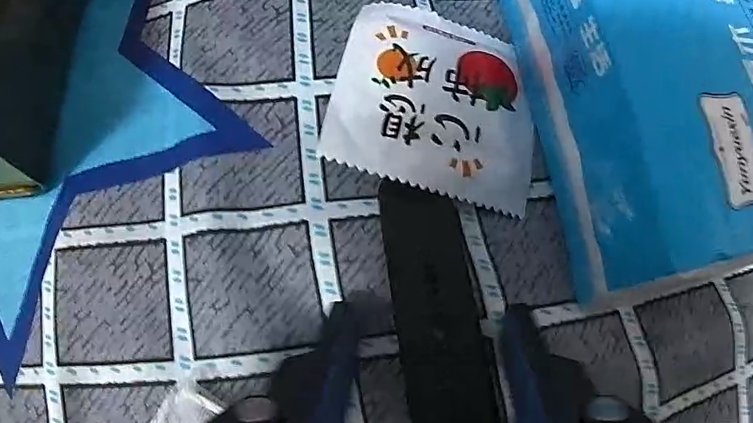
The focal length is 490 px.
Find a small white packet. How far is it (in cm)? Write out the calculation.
Position in the image: (426, 108)
Edges: (338, 73), (532, 132)
Size in the image = sqrt((532 - 338)^2 + (132 - 73)^2) = 203 px
True size: about 6.3 cm
Depth = focal length * true size / size in the image = 490 * 6.3 / 203 = 15.2 cm
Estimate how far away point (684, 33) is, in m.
0.104
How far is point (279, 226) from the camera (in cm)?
12.8
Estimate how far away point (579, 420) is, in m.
0.077
